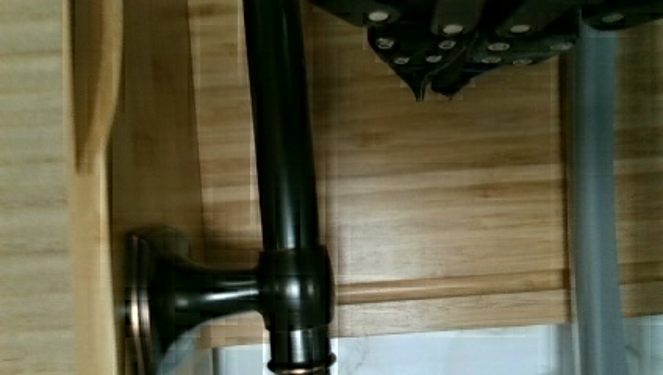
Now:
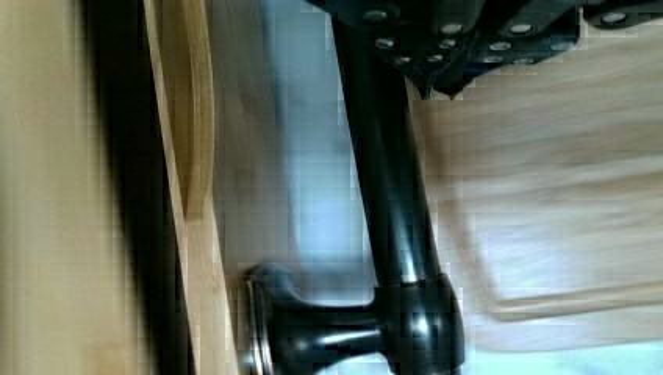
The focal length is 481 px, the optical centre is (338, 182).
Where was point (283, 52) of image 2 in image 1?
out of view
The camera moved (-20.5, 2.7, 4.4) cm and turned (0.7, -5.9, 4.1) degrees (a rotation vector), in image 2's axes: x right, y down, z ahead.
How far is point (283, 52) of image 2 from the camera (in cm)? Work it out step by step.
Same point in image 1: out of view, so can't triangulate
Depth by eye ≈ 23.1 cm
